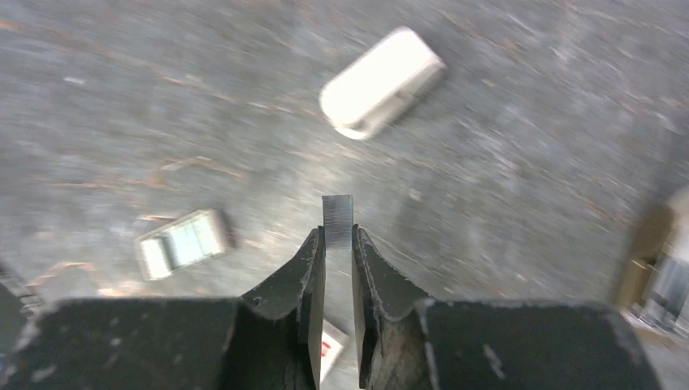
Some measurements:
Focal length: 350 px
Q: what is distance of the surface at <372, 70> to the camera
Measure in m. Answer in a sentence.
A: The depth of the surface at <372, 70> is 0.173m.
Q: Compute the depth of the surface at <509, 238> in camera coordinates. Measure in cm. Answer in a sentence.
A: In camera coordinates, the surface at <509, 238> has a depth of 19.2cm.
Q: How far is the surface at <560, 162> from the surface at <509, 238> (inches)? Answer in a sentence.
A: From the surface at <560, 162> to the surface at <509, 238> it is 1.9in.
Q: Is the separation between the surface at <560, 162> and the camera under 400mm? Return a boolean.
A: True
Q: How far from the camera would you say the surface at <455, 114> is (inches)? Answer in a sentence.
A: From the lens, the surface at <455, 114> is about 7.8in away.
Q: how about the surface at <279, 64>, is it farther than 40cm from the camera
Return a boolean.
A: False
